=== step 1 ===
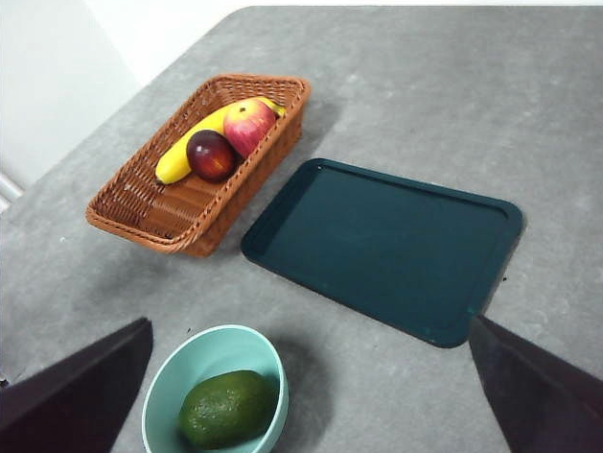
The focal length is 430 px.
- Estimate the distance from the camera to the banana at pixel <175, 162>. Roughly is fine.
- about 22 inches
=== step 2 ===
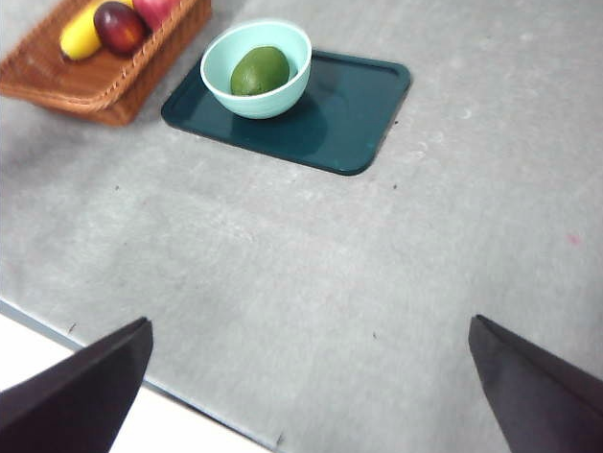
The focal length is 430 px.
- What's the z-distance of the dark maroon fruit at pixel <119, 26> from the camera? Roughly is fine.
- about 21 inches
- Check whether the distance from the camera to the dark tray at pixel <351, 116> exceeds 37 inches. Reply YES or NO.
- NO
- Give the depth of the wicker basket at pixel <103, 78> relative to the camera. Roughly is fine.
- about 22 inches
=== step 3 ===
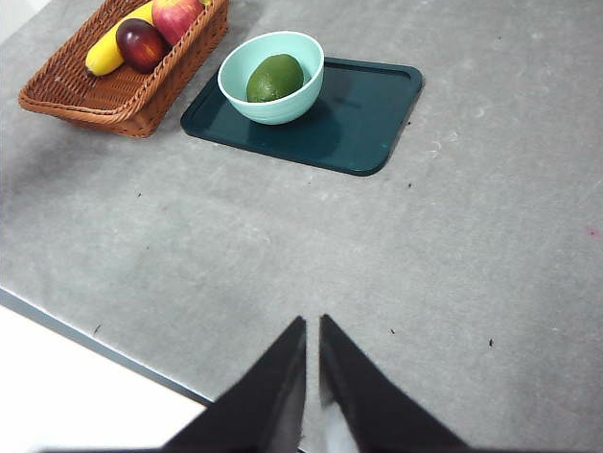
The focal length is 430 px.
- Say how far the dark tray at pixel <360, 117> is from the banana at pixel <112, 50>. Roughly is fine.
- about 14 inches
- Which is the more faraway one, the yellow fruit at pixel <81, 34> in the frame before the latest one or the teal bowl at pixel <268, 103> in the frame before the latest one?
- the yellow fruit
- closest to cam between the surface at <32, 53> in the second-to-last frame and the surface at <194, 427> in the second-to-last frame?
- the surface at <194, 427> in the second-to-last frame
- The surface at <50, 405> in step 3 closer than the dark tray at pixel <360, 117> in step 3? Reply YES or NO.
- YES
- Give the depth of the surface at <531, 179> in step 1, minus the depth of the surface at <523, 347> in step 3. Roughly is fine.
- 4 inches
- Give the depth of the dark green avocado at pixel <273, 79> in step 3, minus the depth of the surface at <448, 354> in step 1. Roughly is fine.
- 4 inches
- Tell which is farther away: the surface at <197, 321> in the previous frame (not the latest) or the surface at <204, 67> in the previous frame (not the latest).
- the surface at <204, 67> in the previous frame (not the latest)
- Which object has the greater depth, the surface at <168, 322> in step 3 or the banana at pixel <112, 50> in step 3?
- the banana at pixel <112, 50> in step 3
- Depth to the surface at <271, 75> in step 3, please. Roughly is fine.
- about 18 inches
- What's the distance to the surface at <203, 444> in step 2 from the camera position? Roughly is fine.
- about 13 inches
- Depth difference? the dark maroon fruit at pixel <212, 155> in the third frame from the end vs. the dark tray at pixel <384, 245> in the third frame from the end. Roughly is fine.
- about 4 inches
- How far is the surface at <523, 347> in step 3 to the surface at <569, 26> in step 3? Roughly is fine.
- about 16 inches
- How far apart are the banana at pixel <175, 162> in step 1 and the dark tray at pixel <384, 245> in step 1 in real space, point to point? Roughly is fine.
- about 12 inches
